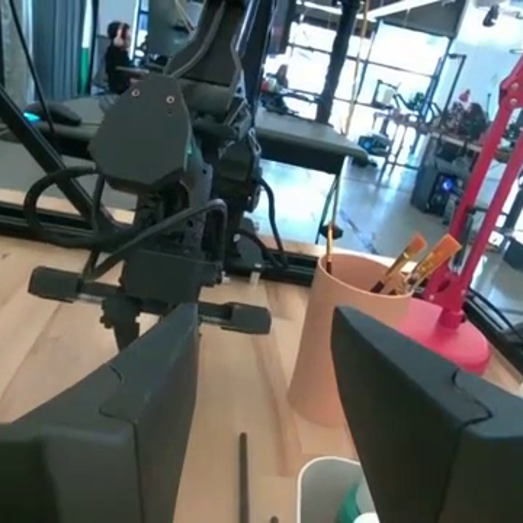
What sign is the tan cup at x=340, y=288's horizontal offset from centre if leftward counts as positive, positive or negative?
Negative.

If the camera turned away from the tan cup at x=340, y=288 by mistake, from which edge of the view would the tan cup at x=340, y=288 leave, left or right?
Right.

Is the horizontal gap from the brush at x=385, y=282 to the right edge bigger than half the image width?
No.

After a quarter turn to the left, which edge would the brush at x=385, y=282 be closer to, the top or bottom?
Top.

